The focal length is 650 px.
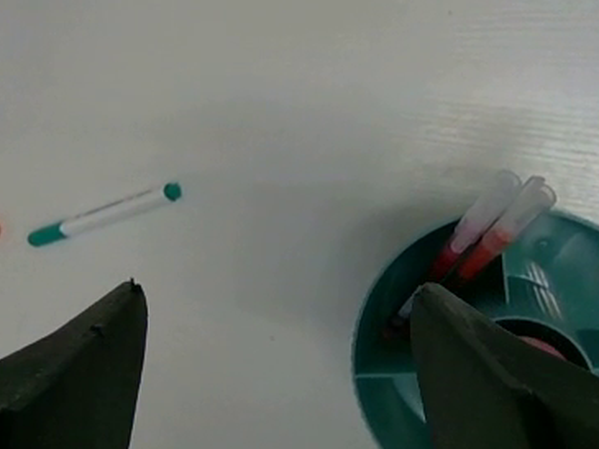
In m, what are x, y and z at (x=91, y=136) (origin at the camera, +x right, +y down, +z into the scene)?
(-0.145, -0.061, 0.445)

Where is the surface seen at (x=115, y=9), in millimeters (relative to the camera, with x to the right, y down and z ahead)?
(-125, -147, 431)

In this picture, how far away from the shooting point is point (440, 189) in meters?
0.384

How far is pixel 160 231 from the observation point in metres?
0.437

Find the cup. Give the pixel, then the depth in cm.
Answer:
[388,374], 30.3 cm

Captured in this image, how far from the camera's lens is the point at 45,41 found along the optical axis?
1.473 feet

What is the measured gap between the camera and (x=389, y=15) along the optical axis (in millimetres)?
383

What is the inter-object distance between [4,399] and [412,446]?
28.2 cm

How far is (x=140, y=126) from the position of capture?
43.4 centimetres

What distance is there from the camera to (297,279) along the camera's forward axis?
16.26 inches

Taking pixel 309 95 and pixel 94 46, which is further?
pixel 94 46

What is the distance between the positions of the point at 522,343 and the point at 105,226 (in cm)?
38.3

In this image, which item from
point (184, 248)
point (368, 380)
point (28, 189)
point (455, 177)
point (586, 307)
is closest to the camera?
point (368, 380)

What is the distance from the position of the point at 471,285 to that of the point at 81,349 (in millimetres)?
236

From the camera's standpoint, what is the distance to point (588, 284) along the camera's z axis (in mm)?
346

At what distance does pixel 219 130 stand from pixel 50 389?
0.342 metres

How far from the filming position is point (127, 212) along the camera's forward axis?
0.441m

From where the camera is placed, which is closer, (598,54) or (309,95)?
(598,54)
